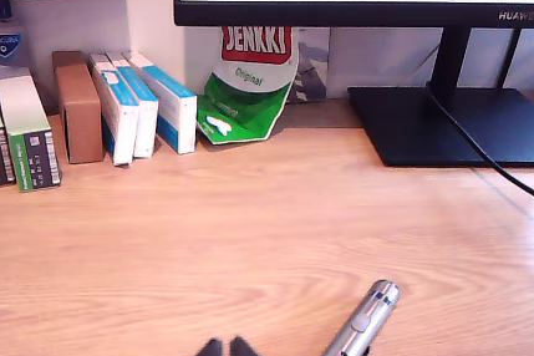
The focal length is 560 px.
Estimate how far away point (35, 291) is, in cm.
34.3
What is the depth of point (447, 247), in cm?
38.6
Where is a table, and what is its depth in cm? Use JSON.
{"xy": [111, 275], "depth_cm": 35.7}
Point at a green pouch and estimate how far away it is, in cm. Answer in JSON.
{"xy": [249, 81], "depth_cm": 56.2}
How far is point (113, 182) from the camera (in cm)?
46.1
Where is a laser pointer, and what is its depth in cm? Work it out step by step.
Location: (350, 344)
Edges: (336, 334), (367, 355)
Span in pixels = √((367 - 336)² + (355 - 334)²) = 37 px
Actual span ≈ 1.9 cm
Distance = focal length × actual span / span in pixels = 560 × 1.9 / 37 = 28.8 cm
